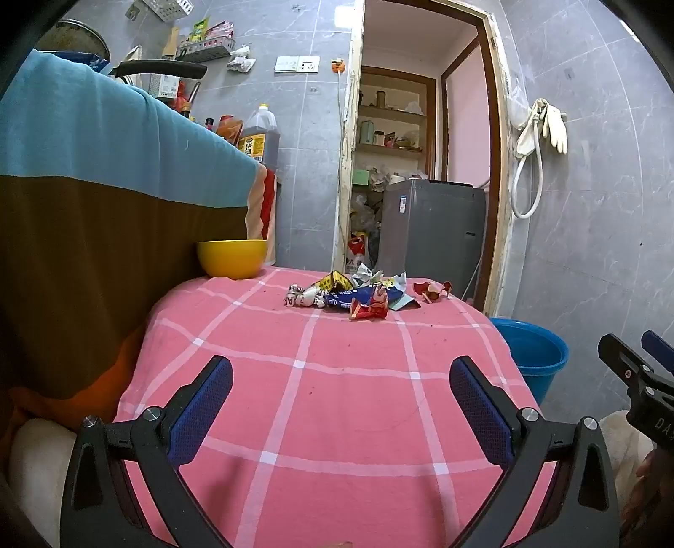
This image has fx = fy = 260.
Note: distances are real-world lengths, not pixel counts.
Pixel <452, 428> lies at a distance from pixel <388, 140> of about 232 cm.
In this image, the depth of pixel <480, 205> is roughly 128 cm.
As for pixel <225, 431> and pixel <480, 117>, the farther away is pixel <480, 117>.
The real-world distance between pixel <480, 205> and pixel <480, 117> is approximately 65 cm.
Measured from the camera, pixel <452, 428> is 15 cm away.
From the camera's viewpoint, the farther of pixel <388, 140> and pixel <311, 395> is pixel <388, 140>.
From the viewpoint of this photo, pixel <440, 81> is 169 cm away.
